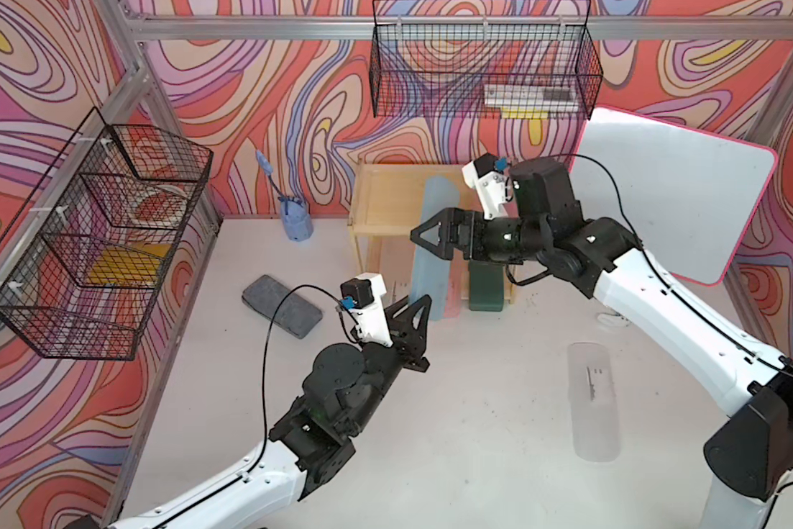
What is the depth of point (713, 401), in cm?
50.7
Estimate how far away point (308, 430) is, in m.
0.603
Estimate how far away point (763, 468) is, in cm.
46.6
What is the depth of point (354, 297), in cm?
62.8
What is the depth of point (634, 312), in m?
0.548
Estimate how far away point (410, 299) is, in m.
0.737
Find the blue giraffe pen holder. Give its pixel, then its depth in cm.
(298, 223), 114.7 cm
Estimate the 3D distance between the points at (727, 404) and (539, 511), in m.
0.440
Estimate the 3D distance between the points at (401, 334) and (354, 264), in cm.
34.9
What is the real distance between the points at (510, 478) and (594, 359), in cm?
28.0
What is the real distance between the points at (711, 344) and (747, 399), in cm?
5.8
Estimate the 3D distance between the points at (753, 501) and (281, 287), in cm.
86.3
